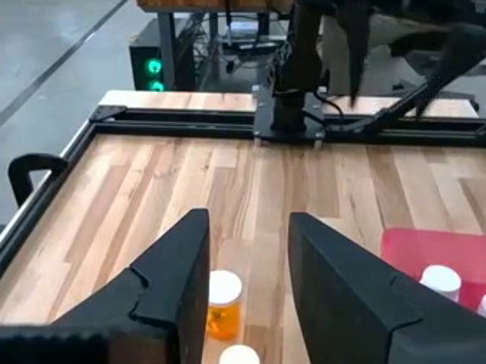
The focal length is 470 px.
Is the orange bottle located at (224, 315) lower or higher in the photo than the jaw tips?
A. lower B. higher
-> A. lower
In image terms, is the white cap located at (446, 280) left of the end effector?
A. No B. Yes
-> A. No
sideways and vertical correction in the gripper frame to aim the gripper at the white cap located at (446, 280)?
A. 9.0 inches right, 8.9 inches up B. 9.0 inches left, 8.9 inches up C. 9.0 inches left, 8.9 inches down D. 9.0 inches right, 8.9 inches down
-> D. 9.0 inches right, 8.9 inches down
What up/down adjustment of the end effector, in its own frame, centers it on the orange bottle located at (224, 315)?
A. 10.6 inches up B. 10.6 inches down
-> B. 10.6 inches down
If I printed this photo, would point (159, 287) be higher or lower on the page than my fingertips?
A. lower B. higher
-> A. lower
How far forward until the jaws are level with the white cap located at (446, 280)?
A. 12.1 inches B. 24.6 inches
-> A. 12.1 inches
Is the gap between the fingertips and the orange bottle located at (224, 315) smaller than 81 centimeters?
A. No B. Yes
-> B. Yes
